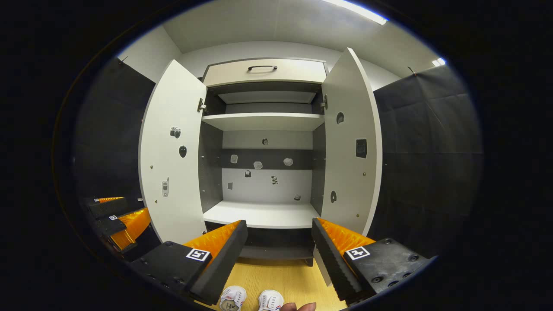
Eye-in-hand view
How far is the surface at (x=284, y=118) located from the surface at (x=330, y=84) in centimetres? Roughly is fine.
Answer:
22
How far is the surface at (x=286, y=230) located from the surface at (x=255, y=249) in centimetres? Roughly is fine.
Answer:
24
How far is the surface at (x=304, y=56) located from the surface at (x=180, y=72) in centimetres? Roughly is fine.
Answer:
135
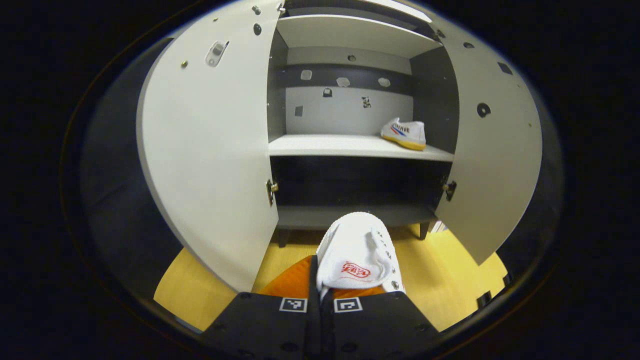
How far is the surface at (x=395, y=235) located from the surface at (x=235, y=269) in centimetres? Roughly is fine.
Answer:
50
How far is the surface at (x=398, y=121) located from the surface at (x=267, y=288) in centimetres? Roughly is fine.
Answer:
47
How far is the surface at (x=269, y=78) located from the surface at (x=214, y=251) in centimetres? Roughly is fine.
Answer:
41
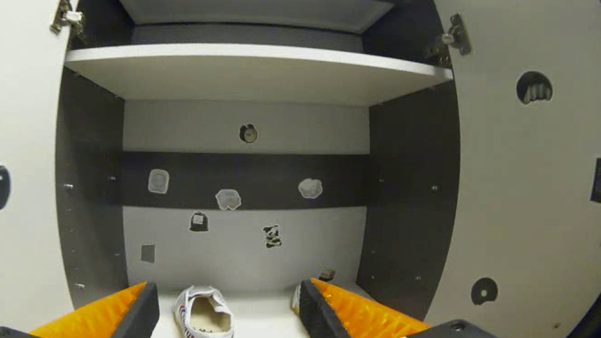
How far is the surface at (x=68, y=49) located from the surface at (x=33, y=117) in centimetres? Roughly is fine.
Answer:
12
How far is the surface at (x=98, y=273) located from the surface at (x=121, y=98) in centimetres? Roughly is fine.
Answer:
36
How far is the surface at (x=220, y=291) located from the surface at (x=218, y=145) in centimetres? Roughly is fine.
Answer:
34
